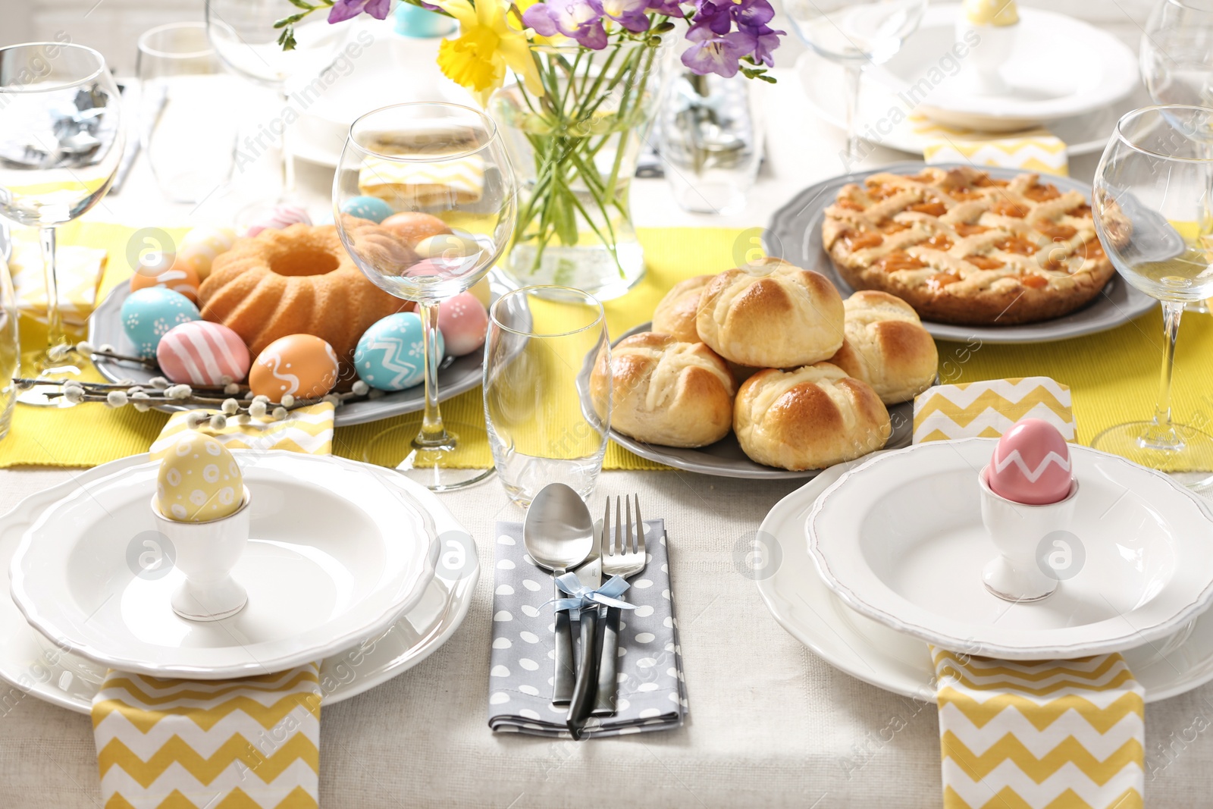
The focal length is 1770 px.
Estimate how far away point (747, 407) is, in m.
1.07
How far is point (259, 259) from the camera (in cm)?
119.8
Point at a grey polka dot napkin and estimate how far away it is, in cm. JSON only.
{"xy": [537, 650], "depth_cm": 93.6}
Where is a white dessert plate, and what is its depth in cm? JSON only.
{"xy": [286, 568], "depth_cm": 97.4}
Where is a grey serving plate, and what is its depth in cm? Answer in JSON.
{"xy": [343, 418], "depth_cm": 111.6}
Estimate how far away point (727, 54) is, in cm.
108.0
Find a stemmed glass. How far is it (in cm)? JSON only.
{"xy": [438, 216], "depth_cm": 102.6}
